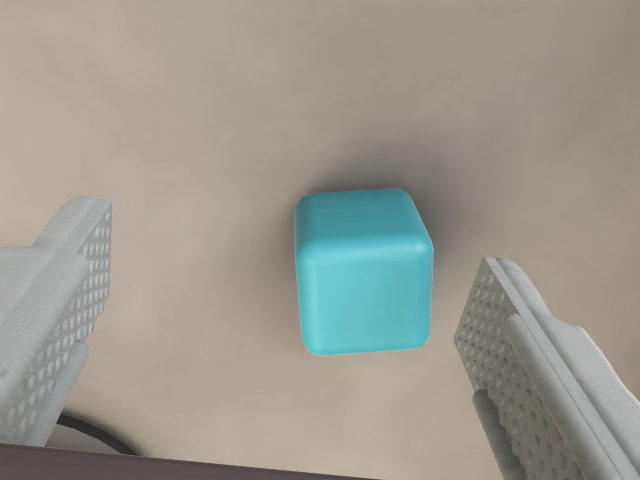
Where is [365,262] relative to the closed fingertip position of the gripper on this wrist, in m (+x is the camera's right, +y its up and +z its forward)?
(0.021, 0.002, 0.027)

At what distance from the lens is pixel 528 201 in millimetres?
228

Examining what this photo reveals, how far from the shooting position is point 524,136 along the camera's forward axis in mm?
216

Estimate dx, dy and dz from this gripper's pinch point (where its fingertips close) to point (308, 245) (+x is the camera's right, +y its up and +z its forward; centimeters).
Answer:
(0.3, 0.8, 2.8)

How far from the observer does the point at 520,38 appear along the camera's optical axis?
20.0cm

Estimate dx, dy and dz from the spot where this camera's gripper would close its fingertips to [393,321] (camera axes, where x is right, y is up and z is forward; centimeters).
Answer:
(3.1, -1.8, 3.7)

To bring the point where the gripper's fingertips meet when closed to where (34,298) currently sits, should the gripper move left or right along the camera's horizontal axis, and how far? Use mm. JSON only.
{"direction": "left", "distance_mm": 43}

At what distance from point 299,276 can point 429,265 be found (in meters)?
0.04

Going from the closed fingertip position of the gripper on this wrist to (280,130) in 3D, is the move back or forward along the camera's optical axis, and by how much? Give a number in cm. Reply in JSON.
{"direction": "forward", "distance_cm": 5.8}

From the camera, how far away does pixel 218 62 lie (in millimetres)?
199

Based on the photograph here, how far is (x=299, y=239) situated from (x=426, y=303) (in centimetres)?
4.7

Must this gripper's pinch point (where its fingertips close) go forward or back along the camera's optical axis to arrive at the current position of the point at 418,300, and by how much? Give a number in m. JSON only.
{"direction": "forward", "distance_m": 0.034}

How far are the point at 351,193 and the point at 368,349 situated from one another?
0.189ft

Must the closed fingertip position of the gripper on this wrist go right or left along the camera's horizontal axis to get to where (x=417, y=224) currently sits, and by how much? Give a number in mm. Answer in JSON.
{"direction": "right", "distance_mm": 38}

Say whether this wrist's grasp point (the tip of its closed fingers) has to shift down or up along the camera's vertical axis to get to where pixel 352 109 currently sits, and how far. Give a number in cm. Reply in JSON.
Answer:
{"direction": "up", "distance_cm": 5.6}

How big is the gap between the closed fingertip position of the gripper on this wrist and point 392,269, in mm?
41

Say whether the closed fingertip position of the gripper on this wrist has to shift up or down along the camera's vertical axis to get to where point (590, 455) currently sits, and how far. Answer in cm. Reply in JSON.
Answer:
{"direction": "down", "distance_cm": 2.6}

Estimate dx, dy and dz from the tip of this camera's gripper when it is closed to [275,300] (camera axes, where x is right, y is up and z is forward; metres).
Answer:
(-0.012, -0.016, 0.091)

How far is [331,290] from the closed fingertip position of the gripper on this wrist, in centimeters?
3.3

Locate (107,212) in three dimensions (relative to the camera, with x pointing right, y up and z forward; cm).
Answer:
(-5.1, 0.7, 13.7)
